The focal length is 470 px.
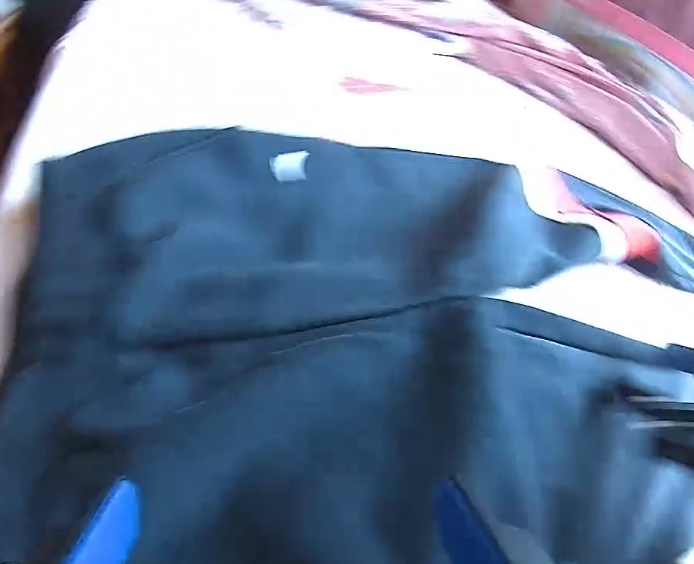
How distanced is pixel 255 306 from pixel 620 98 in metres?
1.009

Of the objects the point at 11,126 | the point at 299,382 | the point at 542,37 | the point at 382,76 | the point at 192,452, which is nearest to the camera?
the point at 192,452

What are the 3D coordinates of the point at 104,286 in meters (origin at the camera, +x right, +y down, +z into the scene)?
(-0.110, -0.001, 0.195)

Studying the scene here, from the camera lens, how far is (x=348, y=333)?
0.196m

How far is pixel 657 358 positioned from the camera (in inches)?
12.22

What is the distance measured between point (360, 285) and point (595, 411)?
16.3cm

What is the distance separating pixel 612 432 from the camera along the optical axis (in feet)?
0.770

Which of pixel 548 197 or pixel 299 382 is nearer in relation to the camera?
pixel 299 382

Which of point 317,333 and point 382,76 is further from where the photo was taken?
point 382,76

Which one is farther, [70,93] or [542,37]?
[542,37]

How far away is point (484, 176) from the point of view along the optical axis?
1.311ft

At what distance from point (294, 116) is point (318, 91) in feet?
0.355

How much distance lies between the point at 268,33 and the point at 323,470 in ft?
2.573

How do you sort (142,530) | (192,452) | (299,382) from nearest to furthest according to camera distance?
(142,530) < (192,452) < (299,382)

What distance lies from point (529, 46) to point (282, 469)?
1.155m

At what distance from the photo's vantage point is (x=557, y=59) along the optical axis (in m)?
0.952

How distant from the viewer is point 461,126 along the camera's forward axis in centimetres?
57.8

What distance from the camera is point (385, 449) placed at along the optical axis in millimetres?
169

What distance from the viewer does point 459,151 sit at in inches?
19.85

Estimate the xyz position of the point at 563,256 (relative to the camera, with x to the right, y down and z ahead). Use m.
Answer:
(0.180, -0.027, 0.362)

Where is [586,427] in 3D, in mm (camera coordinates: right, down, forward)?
(139, 75, 233)

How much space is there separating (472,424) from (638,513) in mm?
137

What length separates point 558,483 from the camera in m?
0.201
